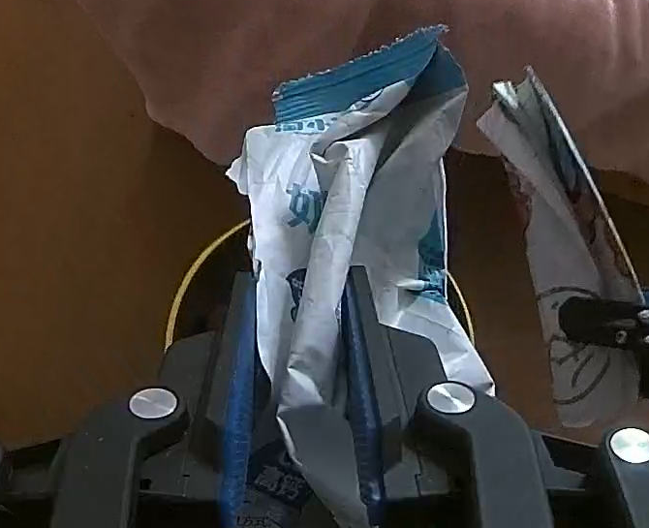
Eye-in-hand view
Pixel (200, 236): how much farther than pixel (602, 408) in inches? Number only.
17.7
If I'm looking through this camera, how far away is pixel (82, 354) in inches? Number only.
24.2
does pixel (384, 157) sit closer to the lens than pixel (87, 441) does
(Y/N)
N
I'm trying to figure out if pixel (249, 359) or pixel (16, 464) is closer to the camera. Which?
pixel (16, 464)
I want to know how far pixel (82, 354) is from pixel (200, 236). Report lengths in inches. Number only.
7.6
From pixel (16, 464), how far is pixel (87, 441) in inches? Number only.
0.5
